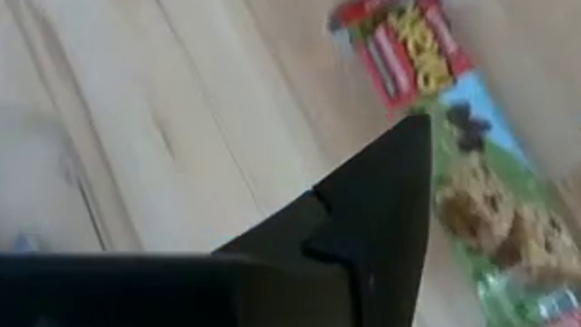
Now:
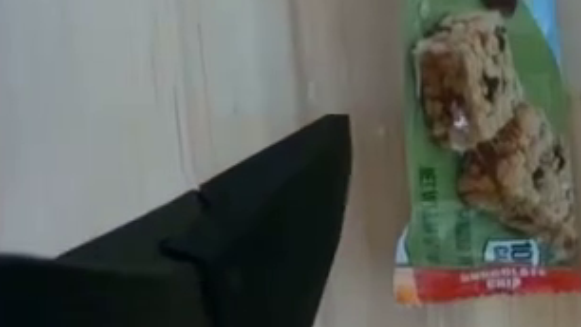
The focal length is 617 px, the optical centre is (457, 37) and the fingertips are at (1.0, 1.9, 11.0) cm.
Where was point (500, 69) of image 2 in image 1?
[493, 188]
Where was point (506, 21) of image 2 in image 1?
[482, 155]
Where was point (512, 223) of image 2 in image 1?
[547, 286]
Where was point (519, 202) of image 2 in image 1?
[544, 268]
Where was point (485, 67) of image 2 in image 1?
[483, 192]
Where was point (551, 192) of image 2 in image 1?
[561, 252]
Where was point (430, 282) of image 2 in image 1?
out of view
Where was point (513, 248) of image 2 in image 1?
[557, 301]
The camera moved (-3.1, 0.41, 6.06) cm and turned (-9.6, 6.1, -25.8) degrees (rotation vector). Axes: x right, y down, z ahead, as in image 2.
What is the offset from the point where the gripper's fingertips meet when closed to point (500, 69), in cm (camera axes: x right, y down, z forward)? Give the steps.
In image 1: (493, 188)
Lens distortion: small
Without the rotation = (493, 188) rotated by (9.6, -6.1, 25.8) degrees = (384, 72)
Shift in x = 384 - 500 = -116 px
Pixels from centre = 384 - 457 = -73 px
Depth = (focal length * move right - pixels from centre * move ahead) / shift = (617 * (-3.1) - (-73) * 6.06) / (-116) = (-1912.7 - (-442.38)) / (-116) = -1470.32 / (-116) = 12.7 cm
Right of the camera = (x - centre x) * depth / focal length = (500 - 457) * 12.7 / 617 = 0.9 cm
Down from the camera = (y - centre y) * depth / focal length = (69 - 37) * 12.7 / 617 = 0.7 cm
Offset = (right, down, depth) - fingertips = (0.9, 0.7, 12.7) - (1.0, 1.9, 11.0) = (-0.1, -1.2, 1.7) cm
Is that point where the fingertips would close? no
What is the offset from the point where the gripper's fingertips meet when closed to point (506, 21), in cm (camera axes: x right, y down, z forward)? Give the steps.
In image 1: (482, 155)
Lens distortion: small
Without the rotation = (482, 155) rotated by (9.6, -6.1, 25.8) degrees = (388, 38)
Shift in x = 388 - 506 = -118 px
Pixels from centre = 388 - 457 = -69 px
Depth = (focal length * move right - pixels from centre * move ahead) / shift = (617 * (-3.1) - (-69) * 6.06) / (-118) = (-1912.7 - (-418.14)) / (-118) = -1494.56 / (-118) = 12.7 cm
Right of the camera = (x - centre x) * depth / focal length = (506 - 457) * 12.7 / 617 = 1.0 cm
Down from the camera = (y - centre y) * depth / focal length = (21 - 37) * 12.7 / 617 = -0.3 cm
Offset = (right, down, depth) - fingertips = (1.0, -0.3, 12.7) - (1.0, 1.9, 11.0) = (0.0, -2.2, 1.7) cm
Is that point where the fingertips would close? no
